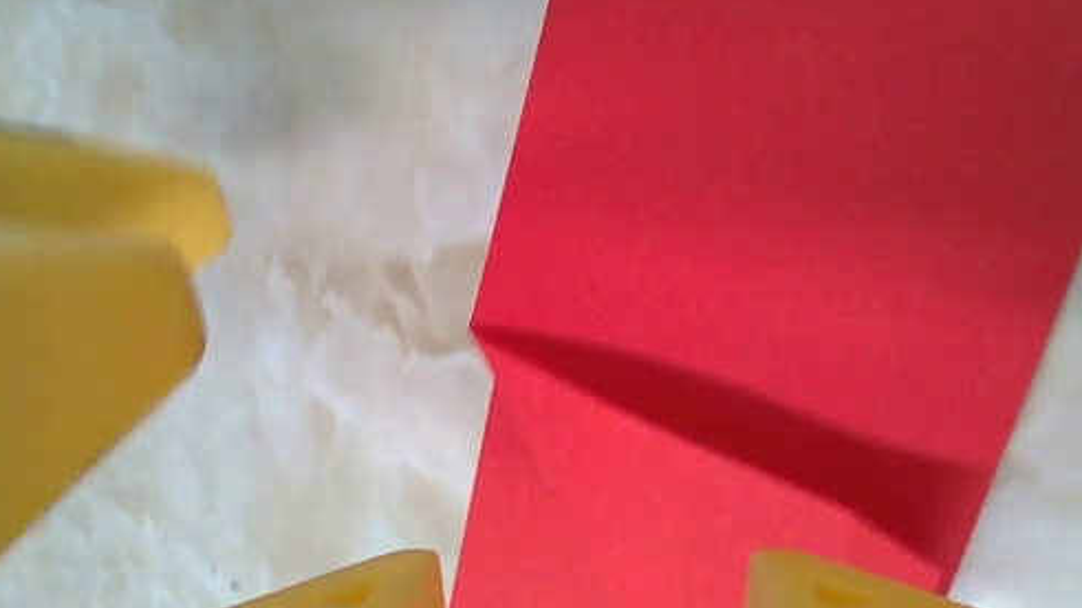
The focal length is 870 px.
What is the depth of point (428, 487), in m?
0.196
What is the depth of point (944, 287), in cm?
13.1
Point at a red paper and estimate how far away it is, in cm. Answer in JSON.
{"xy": [847, 51], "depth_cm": 13.5}
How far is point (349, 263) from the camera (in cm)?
20.2
